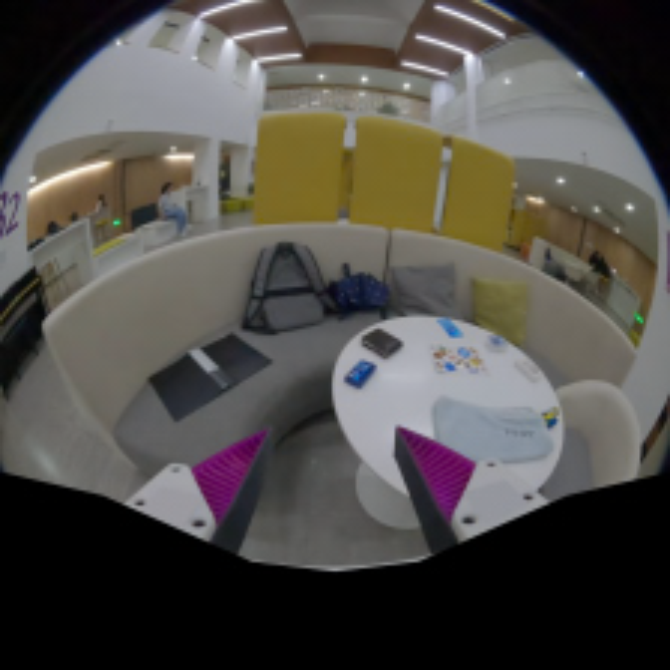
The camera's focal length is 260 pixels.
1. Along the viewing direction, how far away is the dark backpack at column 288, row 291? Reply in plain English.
The distance between the lens and the dark backpack at column 288, row 291 is 1.342m.
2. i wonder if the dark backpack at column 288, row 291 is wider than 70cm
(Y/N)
N
